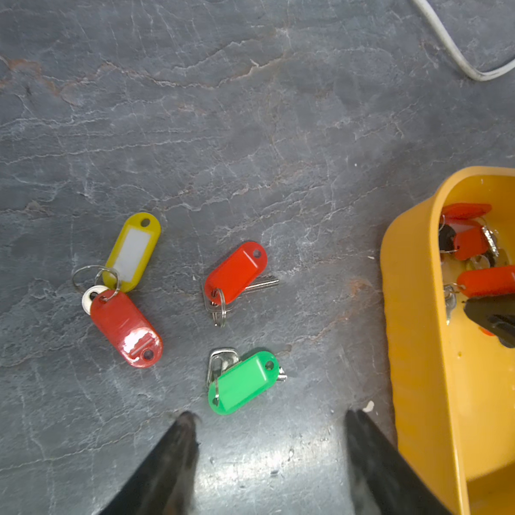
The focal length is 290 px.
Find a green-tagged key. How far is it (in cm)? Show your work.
Position in the image: (237, 380)
Opposite edges: (208, 391), (269, 352)
Span in pixels = sqrt((269 - 208)**2 + (391 - 352)**2) = 72 px
Actual span ~ 4.4 cm
Distance = focal length * actual span / span in pixels = 290 * 4.4 / 72 = 17.7 cm
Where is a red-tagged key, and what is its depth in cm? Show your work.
Position in the image: (240, 269)
Opposite edges: (210, 298), (262, 247)
Span in pixels = sqrt((262 - 210)**2 + (298 - 247)**2) = 73 px
Actual span ~ 4.8 cm
Distance = focal length * actual span / span in pixels = 290 * 4.8 / 73 = 19.1 cm
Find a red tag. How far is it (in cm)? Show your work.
Position in the image: (120, 320)
Opposite edges: (98, 295), (156, 362)
Span in pixels = sqrt((156 - 98)**2 + (362 - 295)**2) = 89 px
Actual span ~ 4.9 cm
Distance = focal length * actual span / span in pixels = 290 * 4.9 / 89 = 16.0 cm
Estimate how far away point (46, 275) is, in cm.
16.5
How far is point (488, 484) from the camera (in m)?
0.232
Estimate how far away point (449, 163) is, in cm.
26.7
